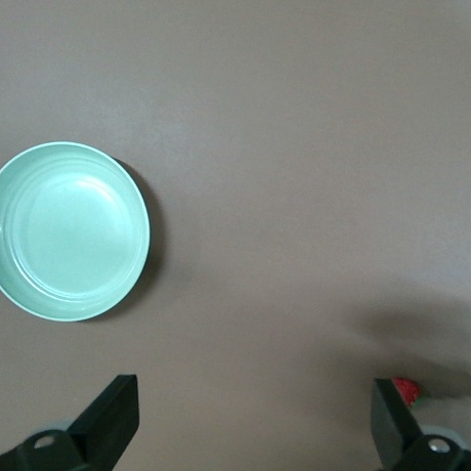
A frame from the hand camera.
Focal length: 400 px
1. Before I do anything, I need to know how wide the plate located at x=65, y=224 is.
Just about 19.6 centimeters.
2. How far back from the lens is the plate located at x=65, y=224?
That's 45.3 centimeters.
